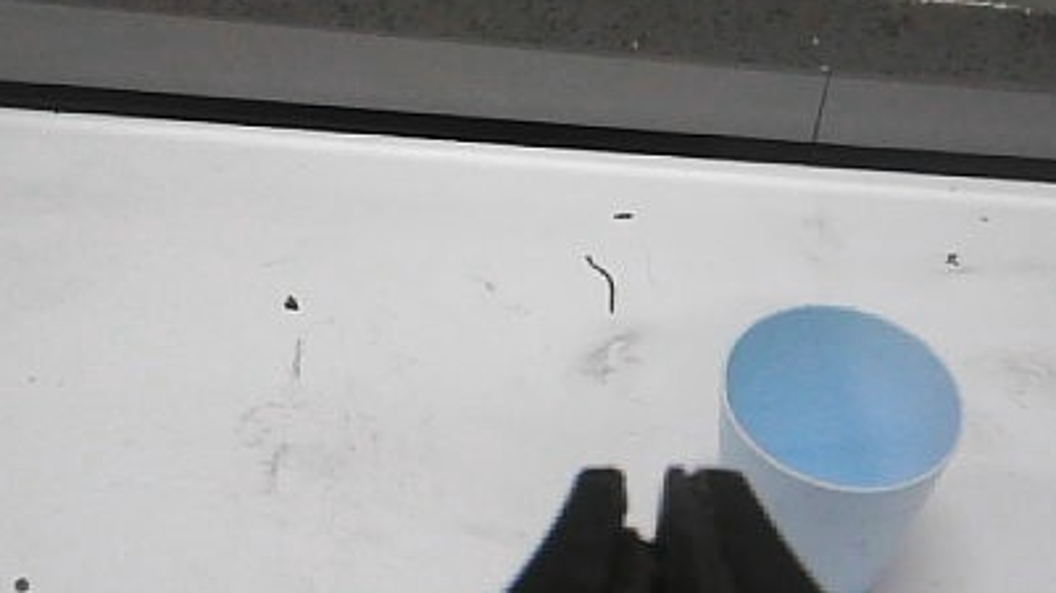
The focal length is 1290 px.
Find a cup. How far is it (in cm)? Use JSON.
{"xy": [844, 415], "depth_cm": 44.6}
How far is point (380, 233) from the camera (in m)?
0.544
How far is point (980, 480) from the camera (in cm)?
48.1
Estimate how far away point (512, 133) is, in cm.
60.2
